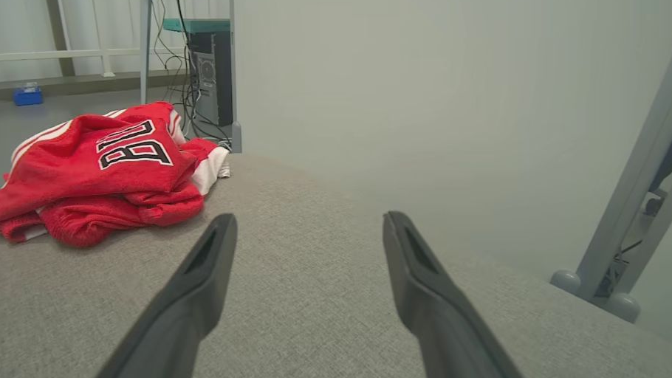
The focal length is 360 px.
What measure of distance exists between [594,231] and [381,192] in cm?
36.9

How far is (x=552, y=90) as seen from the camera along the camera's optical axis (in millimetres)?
527

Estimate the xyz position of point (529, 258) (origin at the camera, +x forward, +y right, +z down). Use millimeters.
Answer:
(606, 307, 110)

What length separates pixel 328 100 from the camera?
83.0 cm

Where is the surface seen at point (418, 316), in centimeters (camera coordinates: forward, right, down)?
(8.1, 1.8, 2.8)

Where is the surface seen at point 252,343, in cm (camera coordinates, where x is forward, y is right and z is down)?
(22.4, -5.3, 9.7)

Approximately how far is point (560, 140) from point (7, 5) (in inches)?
106.70

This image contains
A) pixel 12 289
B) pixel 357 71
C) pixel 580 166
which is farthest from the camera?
pixel 357 71

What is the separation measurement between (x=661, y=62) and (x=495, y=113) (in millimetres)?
198

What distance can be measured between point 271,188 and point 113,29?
2449mm

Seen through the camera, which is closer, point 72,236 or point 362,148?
point 72,236

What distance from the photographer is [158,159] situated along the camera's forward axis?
0.320m

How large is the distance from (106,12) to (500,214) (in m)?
2.582

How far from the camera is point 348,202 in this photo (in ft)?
1.479

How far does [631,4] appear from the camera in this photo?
44.7 centimetres

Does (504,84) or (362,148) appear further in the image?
(362,148)

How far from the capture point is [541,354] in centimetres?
25.1

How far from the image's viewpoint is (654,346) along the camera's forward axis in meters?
0.287

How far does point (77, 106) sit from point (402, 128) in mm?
1998

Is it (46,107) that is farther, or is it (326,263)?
(46,107)

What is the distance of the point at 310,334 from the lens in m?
0.237

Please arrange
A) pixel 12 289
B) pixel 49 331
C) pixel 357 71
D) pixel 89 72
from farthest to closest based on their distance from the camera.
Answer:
pixel 89 72 > pixel 357 71 > pixel 12 289 > pixel 49 331

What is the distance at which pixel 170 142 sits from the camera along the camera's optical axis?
0.340 meters
